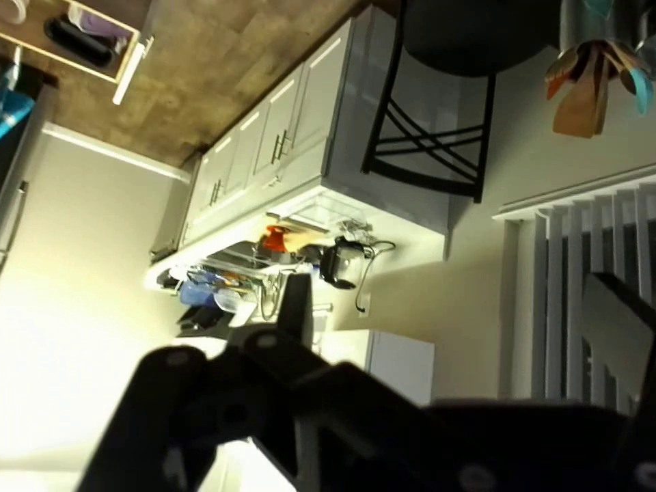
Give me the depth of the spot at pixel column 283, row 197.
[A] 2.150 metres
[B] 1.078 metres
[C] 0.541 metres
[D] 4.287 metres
A
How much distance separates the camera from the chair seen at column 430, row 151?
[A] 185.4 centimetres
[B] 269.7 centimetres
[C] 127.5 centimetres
A
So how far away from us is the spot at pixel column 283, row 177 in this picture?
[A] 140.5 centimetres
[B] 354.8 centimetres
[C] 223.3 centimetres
C
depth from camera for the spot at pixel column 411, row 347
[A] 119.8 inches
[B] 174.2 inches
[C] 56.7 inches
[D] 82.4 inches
D
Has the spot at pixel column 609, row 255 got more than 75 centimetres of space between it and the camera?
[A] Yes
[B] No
A
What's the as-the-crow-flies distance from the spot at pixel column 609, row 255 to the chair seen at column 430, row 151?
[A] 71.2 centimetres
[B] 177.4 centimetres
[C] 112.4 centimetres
A
